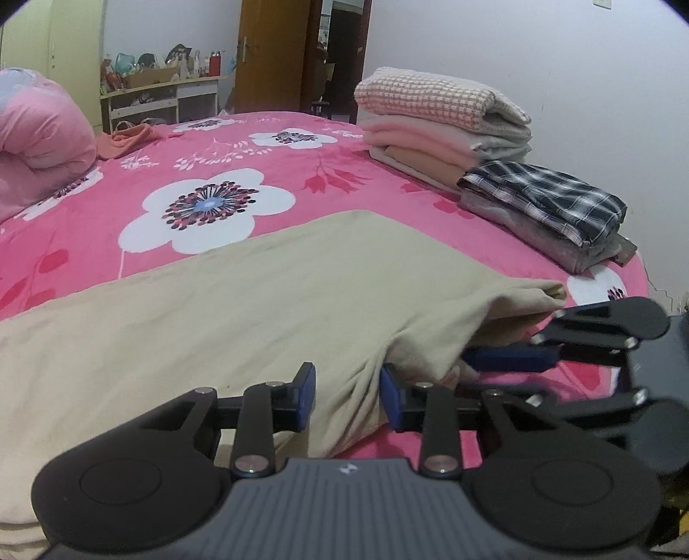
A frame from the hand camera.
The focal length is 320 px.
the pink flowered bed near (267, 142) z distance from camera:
0.692 m
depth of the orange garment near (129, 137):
0.646 m
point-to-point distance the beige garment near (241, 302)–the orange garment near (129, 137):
0.792 m
